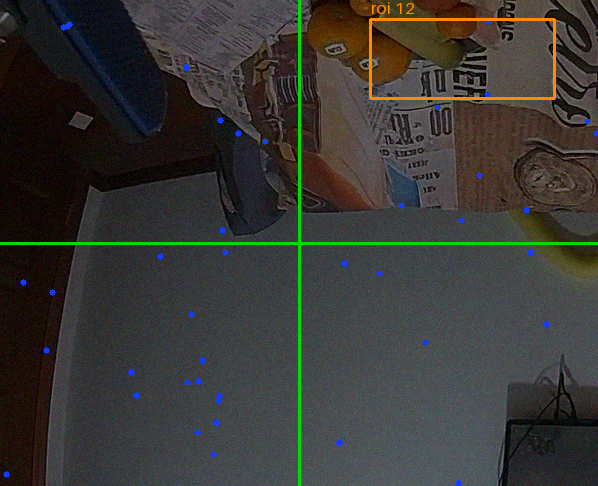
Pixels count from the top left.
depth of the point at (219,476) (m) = 1.7
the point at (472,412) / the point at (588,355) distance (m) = 0.4
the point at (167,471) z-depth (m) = 1.8
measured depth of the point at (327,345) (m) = 1.6
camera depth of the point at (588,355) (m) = 1.3
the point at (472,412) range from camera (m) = 1.4
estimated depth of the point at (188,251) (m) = 2.1
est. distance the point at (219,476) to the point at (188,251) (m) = 0.9
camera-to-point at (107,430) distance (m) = 2.0
